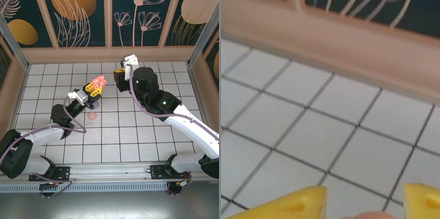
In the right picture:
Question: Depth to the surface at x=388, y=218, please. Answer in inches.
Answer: The surface at x=388, y=218 appears at a camera distance of 3.7 in.

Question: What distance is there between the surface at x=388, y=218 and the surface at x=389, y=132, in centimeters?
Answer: The straight-line distance between the surface at x=388, y=218 and the surface at x=389, y=132 is 54.0 cm.

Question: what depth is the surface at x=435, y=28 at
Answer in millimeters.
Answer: The surface at x=435, y=28 has a depth from the camera of 594 mm.

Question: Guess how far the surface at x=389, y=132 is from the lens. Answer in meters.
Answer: Seen from the camera, the surface at x=389, y=132 lies at a depth of 0.627 m.

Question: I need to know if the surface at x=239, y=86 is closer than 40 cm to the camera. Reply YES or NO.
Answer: NO.

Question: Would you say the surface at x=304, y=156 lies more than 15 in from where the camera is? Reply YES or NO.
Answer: YES.

